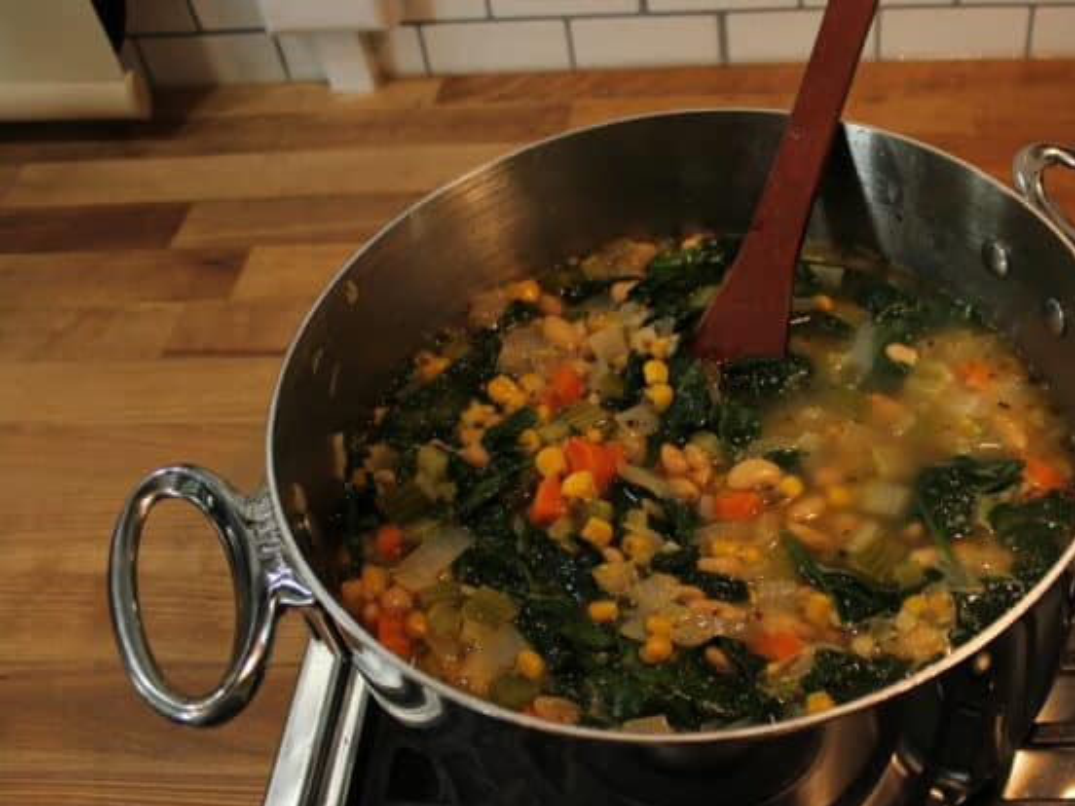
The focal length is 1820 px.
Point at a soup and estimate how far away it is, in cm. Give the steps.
Pixel: (698, 493)
Endpoints: (347, 522), (1072, 464)
Apparent size = sqrt((1072 - 347)^2 + (522 - 464)^2) = 727 px
True size: about 31.2 cm
Depth = focal length * true size / apparent size = 1820 * 31.2 / 727 = 78.1 cm
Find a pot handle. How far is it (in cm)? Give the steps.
Pixel: (248, 590)
Endpoints: (203, 725), (207, 470)
Apparent size = sqrt((207 - 203)^2 + (725 - 470)^2) = 255 px
True size: about 8.9 cm
Depth = focal length * true size / apparent size = 1820 * 8.9 / 255 = 63.5 cm
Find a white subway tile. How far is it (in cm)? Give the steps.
Pixel: (495, 47)
Endpoints: (427, 47), (565, 45)
Apparent size = sqrt((565 - 427)^2 + (47 - 45)^2) = 138 px
True size: about 8.0 cm
Depth = focal length * true size / apparent size = 1820 * 8.0 / 138 = 105.5 cm
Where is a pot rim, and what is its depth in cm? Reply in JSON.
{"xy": [727, 732], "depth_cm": 58.2}
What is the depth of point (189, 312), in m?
0.940
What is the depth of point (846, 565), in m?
0.757
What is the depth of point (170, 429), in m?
0.884
